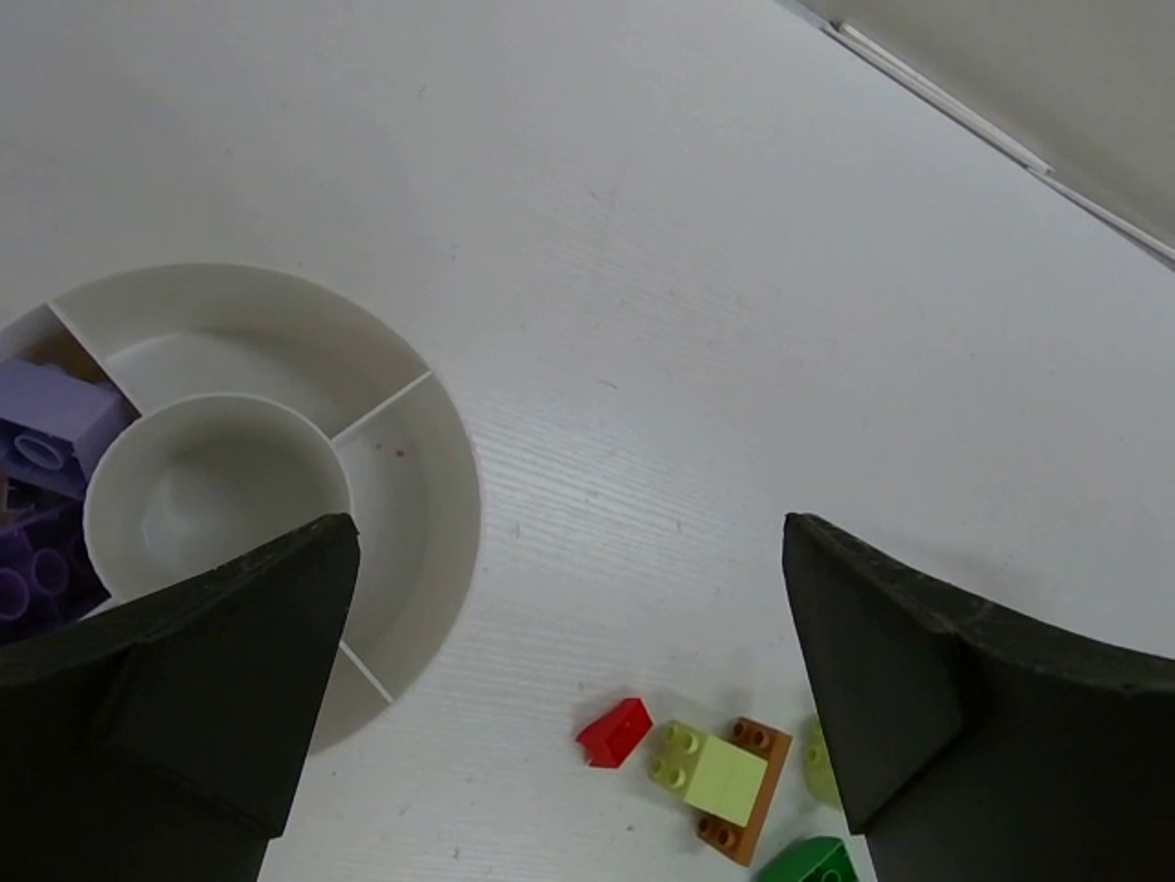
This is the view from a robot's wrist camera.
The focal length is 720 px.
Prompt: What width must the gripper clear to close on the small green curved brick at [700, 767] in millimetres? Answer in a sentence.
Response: Measured across, the small green curved brick at [700, 767] comes to 32 mm.

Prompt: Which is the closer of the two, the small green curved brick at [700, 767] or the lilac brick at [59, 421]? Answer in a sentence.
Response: Between the lilac brick at [59, 421] and the small green curved brick at [700, 767], the nearer to the camera turns out to be the lilac brick.

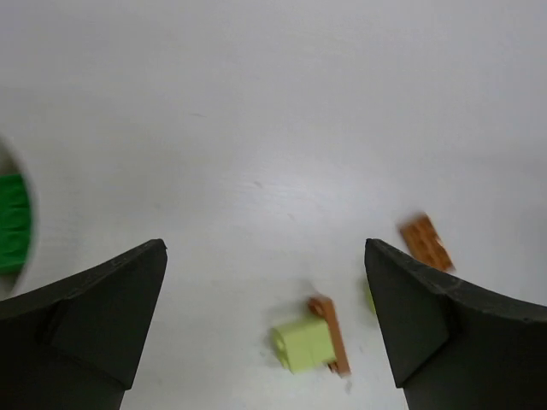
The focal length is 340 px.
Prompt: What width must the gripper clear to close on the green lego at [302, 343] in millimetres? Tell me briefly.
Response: Measured across, the green lego at [302, 343] comes to 45 mm.

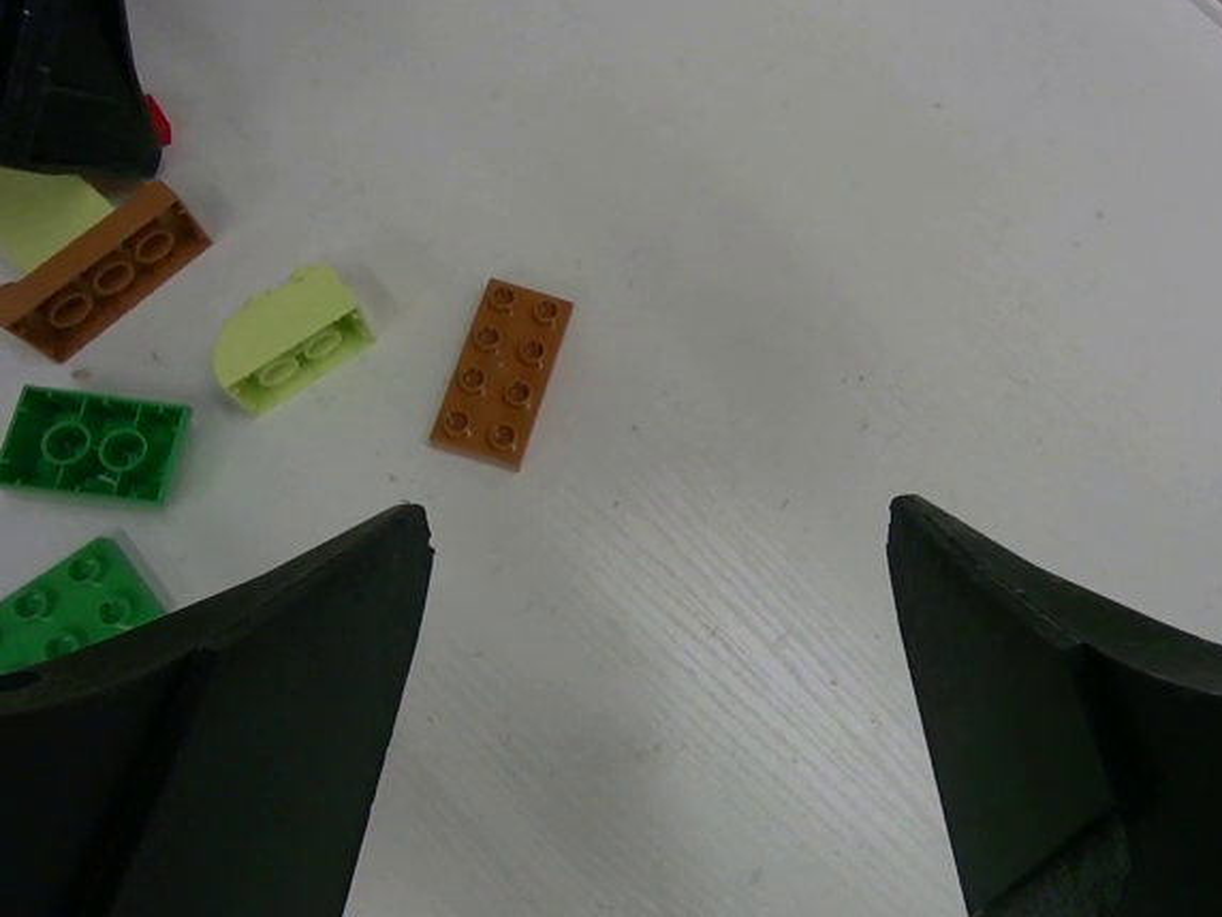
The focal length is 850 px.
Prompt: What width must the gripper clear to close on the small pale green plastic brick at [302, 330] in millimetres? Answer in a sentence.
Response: Measured across, the small pale green plastic brick at [302, 330] comes to 47 mm.

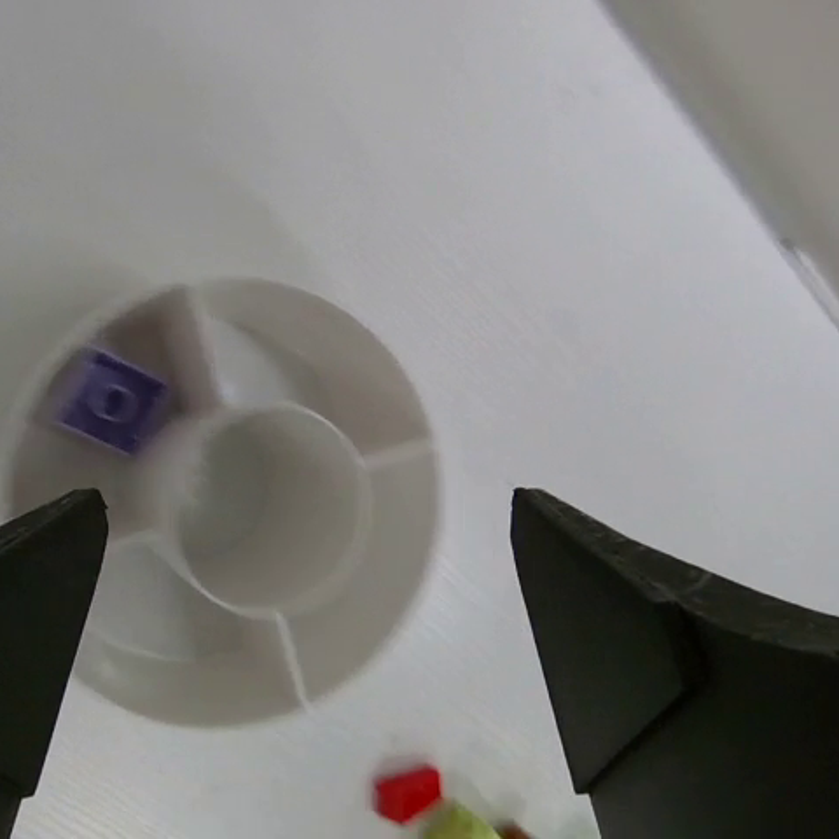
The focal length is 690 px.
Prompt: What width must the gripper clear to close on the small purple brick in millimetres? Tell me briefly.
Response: Measured across, the small purple brick comes to 30 mm.

